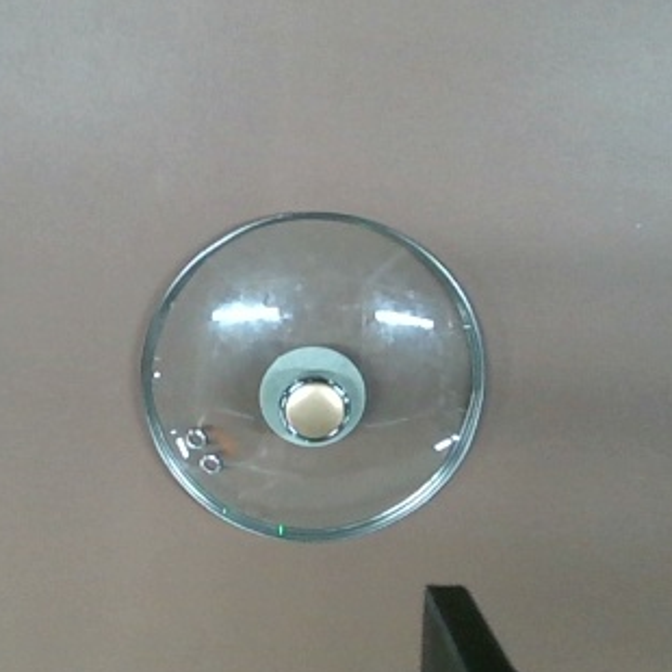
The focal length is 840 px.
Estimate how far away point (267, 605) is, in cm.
63.6
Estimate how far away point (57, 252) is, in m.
0.59
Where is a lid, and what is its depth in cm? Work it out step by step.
Pixel: (313, 358)
Edges: (144, 376), (484, 376)
Apparent span = 484 - 144 = 340 px
Physical span ~ 23.9 cm
Distance = focal length * physical span / apparent span = 840 * 23.9 / 340 = 59.0 cm
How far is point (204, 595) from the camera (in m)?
0.64
